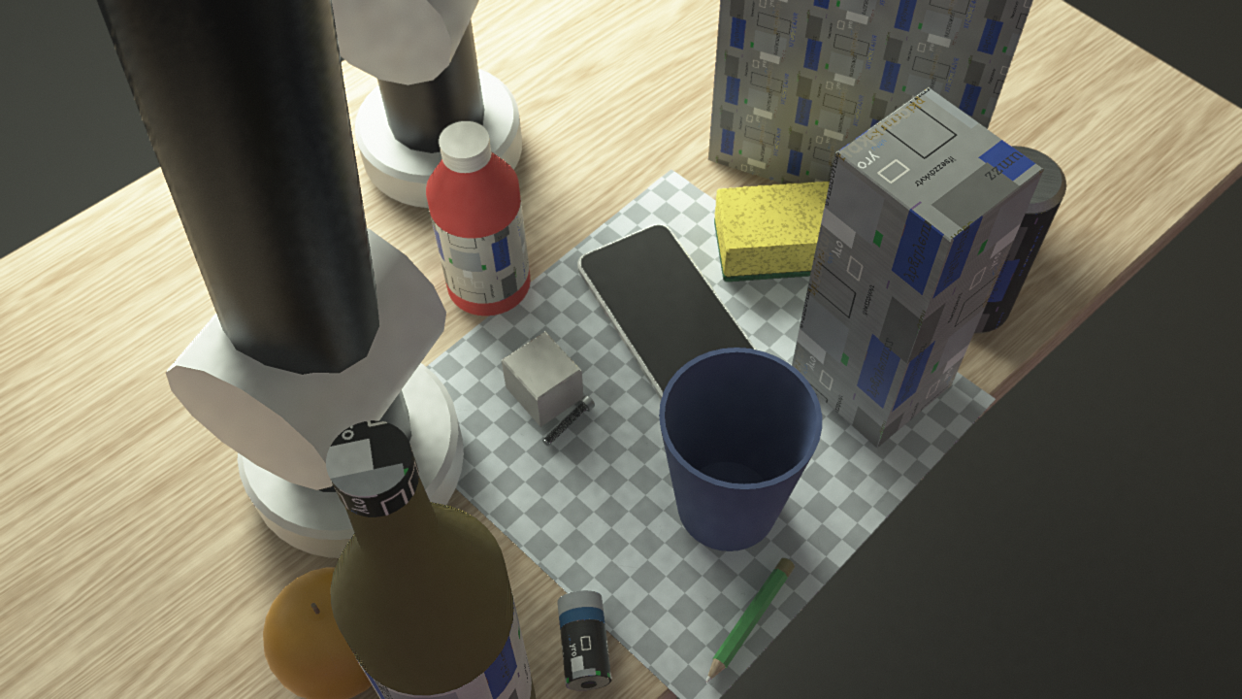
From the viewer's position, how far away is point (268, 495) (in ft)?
2.308

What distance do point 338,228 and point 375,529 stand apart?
0.477 ft

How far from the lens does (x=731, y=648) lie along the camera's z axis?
67.7cm

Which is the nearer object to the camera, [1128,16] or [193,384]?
[193,384]

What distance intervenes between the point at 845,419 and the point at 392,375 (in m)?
0.301

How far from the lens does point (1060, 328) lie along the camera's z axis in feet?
2.645

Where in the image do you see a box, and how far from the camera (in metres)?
(907,260), 0.615 metres

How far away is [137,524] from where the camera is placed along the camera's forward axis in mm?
733

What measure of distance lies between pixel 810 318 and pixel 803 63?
175mm

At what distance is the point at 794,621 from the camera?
1.421 m

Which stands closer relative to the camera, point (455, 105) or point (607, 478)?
point (607, 478)

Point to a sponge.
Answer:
(768, 230)

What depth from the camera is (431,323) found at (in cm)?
65.0

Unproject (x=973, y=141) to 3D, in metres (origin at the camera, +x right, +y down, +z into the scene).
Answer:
(0.182, -0.108, 0.614)

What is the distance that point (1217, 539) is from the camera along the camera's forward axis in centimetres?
147.4

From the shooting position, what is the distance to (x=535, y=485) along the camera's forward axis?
2.442ft

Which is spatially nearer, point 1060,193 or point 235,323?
point 235,323

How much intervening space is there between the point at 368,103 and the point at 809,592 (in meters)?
0.476

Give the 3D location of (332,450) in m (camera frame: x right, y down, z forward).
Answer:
(-0.102, 0.036, 0.419)
